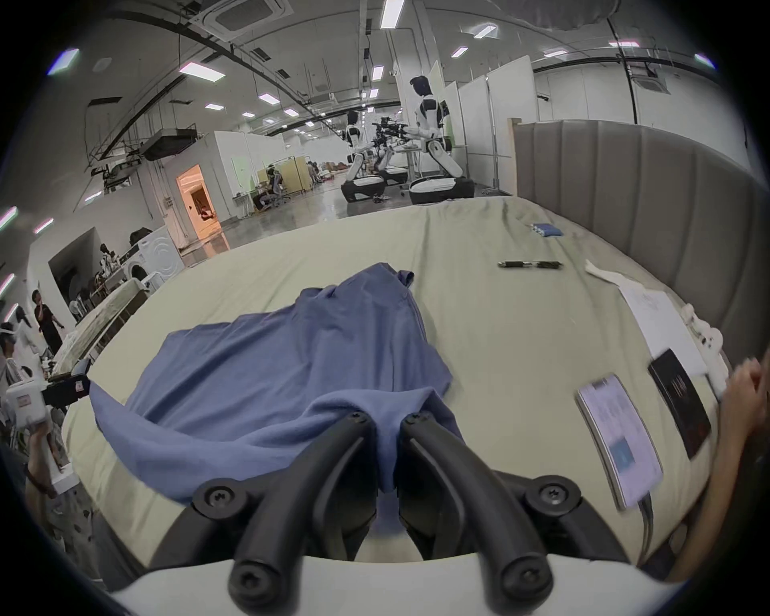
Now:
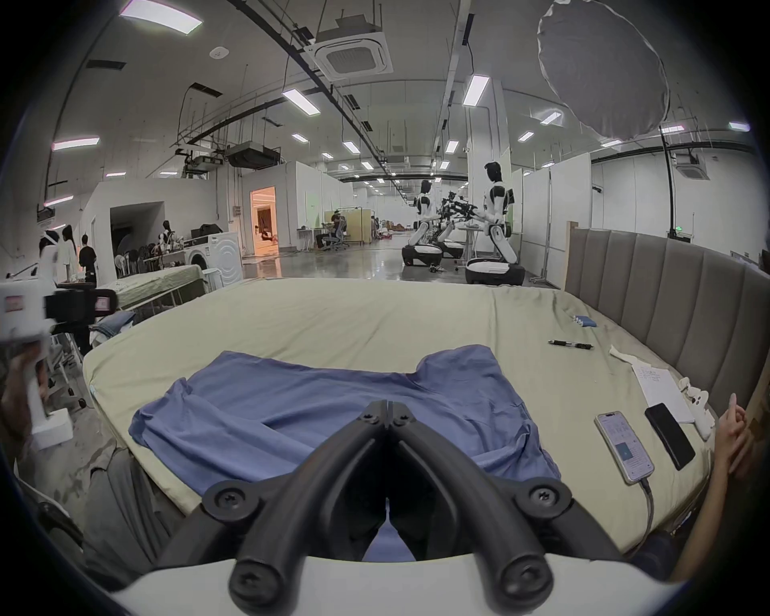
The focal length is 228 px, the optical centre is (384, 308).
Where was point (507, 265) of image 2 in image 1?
[452, 180]
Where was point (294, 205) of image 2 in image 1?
[223, 176]
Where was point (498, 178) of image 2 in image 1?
[427, 92]
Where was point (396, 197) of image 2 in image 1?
[331, 136]
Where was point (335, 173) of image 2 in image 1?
[261, 130]
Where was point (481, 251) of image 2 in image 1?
[426, 171]
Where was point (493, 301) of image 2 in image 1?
[426, 220]
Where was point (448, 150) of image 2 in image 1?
[374, 78]
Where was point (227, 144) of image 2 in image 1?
[139, 141]
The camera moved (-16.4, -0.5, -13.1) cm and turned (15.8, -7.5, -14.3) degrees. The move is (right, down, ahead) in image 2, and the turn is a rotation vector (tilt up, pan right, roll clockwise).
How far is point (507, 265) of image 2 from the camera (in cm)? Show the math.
Match in image 1: (452, 180)
Lens distortion: too large to triangulate
Depth by eye: about 238.1 cm
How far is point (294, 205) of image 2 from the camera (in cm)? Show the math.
Match in image 1: (223, 176)
Lens distortion: too large to triangulate
Depth by eye: about 655.9 cm
